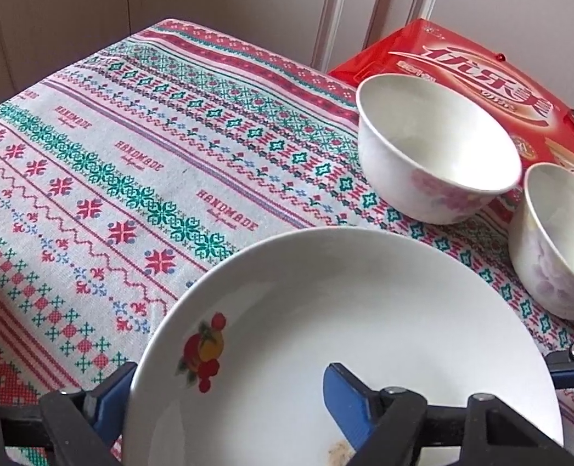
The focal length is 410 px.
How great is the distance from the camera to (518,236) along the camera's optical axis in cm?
22.0

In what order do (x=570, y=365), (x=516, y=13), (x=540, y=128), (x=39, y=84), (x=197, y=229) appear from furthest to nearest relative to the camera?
(x=516, y=13) → (x=540, y=128) → (x=39, y=84) → (x=197, y=229) → (x=570, y=365)

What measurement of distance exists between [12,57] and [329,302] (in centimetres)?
89.4

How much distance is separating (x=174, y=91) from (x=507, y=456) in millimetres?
302

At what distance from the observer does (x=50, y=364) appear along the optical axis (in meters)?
0.152

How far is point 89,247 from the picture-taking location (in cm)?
19.3

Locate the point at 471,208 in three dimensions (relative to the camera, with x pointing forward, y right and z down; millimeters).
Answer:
(212, 103, -16)

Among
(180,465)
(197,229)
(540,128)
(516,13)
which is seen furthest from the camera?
(516,13)

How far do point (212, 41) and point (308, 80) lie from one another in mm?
102

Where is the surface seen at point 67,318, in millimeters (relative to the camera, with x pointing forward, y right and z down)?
(167, -101, 38)

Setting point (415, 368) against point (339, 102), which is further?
point (339, 102)

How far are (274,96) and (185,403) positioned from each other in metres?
0.238

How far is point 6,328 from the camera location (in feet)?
0.513

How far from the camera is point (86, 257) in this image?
18.9cm

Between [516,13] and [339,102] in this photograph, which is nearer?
[339,102]

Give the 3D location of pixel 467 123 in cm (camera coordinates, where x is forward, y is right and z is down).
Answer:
(25.9, 12.7, -7.8)

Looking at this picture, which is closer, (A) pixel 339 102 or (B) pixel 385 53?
(A) pixel 339 102

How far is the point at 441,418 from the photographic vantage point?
3.57 inches

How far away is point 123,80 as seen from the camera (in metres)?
0.291

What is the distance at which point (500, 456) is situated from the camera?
63mm

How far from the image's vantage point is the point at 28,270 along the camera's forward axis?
0.177 m

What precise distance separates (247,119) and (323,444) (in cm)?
21.7
